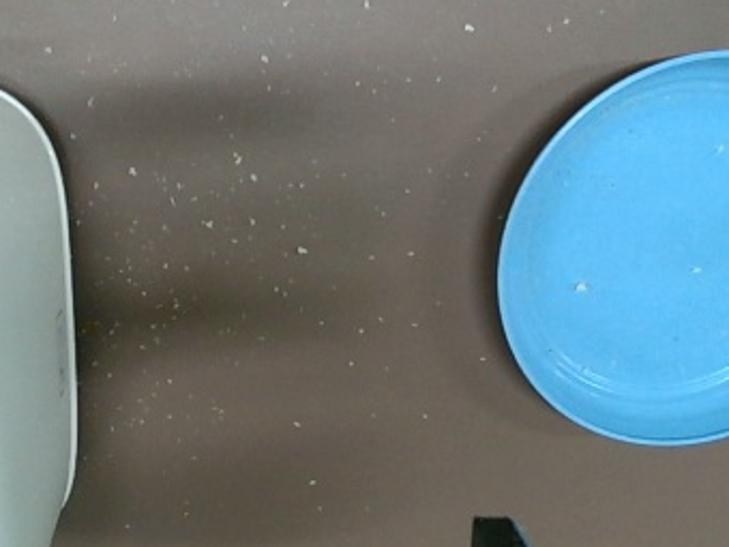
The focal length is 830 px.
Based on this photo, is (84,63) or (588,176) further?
(588,176)

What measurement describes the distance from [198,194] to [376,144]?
0.281 feet

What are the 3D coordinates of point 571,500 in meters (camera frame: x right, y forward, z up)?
(0.112, 0.474, -0.123)

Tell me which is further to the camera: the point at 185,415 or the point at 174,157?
the point at 185,415

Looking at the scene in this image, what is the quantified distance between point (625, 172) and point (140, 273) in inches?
9.25

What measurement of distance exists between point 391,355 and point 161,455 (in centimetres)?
12.7

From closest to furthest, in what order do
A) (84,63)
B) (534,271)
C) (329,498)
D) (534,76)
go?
(84,63), (534,76), (534,271), (329,498)

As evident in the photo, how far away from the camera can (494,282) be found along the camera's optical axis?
0.420m

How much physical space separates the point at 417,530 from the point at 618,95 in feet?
0.816

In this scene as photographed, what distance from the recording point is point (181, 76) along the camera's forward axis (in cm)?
35.8

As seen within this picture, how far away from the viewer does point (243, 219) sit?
0.386 metres

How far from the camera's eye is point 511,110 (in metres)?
0.392

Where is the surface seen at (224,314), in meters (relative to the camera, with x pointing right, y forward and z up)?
(-0.068, 0.401, -0.020)

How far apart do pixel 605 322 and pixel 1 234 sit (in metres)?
0.294

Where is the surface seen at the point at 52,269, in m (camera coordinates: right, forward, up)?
(-0.130, 0.336, 0.002)

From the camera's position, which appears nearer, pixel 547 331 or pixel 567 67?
pixel 567 67

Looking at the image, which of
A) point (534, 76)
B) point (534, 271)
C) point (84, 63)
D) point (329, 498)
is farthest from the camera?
point (329, 498)

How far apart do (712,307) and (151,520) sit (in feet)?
1.008

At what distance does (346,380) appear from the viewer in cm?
42.4

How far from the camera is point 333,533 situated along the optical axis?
45.4 cm

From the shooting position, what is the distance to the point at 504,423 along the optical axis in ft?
1.474

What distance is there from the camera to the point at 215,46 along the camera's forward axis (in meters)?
0.357

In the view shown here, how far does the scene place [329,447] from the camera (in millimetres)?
436
